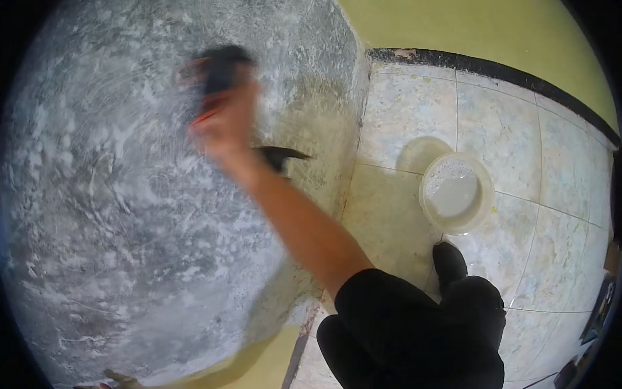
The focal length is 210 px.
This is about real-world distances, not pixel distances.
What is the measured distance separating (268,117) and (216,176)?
0.480ft

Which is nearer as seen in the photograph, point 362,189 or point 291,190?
point 291,190

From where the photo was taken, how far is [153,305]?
0.216 m

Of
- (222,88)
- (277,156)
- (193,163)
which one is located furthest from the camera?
(277,156)

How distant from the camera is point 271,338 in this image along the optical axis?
0.544m

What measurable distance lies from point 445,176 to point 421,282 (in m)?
0.366

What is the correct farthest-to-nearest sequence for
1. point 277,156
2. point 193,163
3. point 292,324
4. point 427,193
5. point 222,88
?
point 292,324 > point 427,193 > point 277,156 > point 193,163 > point 222,88

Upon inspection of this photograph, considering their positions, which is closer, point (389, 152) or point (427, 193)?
point (427, 193)

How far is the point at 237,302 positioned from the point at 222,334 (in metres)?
0.094

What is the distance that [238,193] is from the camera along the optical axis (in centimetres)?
34.0

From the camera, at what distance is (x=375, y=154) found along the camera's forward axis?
2.356 ft

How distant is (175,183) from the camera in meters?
0.237

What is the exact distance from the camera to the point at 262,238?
419 mm

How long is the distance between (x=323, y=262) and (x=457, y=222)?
432 mm

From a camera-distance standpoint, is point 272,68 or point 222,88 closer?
point 222,88

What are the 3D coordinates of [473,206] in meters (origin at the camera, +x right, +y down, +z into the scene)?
(0.460, 0.033, 0.453)

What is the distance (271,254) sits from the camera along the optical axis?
455 mm

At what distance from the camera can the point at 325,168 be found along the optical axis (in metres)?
0.585

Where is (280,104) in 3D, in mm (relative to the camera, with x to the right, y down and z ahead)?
(-59, -176, 374)

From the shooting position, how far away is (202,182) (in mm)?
276

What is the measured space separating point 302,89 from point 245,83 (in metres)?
0.178

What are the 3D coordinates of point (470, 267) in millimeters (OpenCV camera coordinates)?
(534, 243, 510)

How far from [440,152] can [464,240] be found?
0.311m
